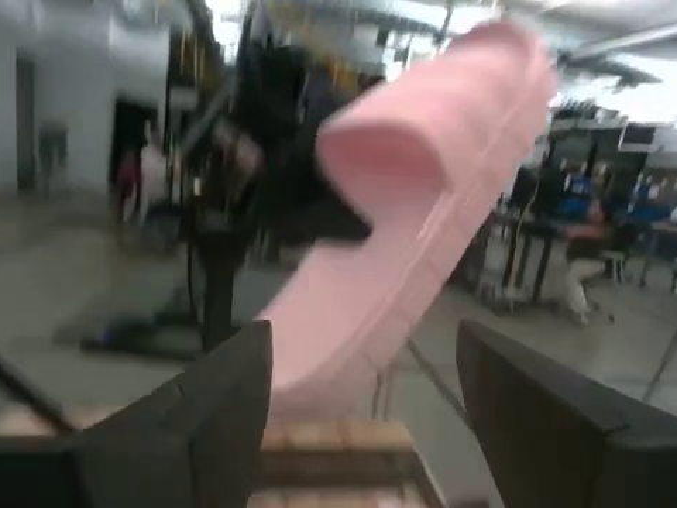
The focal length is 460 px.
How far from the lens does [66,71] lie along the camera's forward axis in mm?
4930

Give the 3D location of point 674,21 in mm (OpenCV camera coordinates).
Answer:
(2981, -2057, 4079)

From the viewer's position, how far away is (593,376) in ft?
11.280

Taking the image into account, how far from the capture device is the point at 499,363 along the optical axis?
86mm

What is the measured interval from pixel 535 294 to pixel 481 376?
18.112ft

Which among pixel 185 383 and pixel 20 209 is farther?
pixel 20 209

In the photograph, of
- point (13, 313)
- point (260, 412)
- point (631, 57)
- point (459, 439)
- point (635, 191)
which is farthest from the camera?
point (635, 191)

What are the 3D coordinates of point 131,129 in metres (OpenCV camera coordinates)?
(-2.347, -1.418, 5.120)

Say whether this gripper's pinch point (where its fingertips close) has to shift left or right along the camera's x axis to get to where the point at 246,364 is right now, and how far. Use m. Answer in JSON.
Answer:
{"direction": "left", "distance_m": 0.025}

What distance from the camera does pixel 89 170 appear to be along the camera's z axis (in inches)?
206.18

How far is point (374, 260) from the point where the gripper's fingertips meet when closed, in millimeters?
136

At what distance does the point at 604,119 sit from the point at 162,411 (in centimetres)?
580.9

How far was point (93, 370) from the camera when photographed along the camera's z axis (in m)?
2.335

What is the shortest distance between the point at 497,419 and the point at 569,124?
18.530ft

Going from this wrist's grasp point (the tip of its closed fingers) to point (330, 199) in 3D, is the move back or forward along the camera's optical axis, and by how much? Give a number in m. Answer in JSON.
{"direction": "forward", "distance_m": 0.154}

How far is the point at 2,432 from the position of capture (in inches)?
28.94

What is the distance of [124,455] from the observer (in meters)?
0.040

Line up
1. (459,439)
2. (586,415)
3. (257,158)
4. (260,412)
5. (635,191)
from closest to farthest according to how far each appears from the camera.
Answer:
1. (586,415)
2. (260,412)
3. (257,158)
4. (459,439)
5. (635,191)

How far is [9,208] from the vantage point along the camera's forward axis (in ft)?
16.876

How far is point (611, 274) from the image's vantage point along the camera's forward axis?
17.689 ft

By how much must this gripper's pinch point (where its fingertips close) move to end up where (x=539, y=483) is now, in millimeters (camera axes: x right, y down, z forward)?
(25, 18, -35)

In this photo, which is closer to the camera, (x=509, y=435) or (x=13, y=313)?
(x=509, y=435)

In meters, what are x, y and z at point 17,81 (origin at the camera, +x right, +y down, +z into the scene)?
(-3.508, -1.891, 4.877)

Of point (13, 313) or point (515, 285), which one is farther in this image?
point (515, 285)

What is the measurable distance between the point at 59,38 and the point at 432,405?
5250 millimetres

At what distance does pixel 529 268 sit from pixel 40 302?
15.460 ft

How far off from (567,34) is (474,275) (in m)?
2.646
